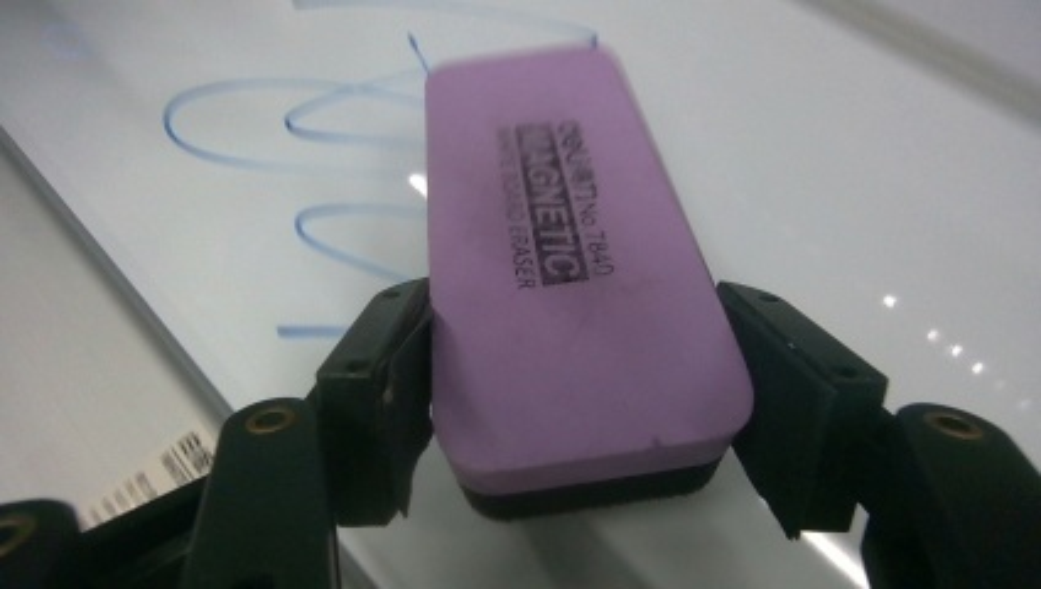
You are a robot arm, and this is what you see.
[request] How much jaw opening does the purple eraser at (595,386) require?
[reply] Approximately 4.4 centimeters
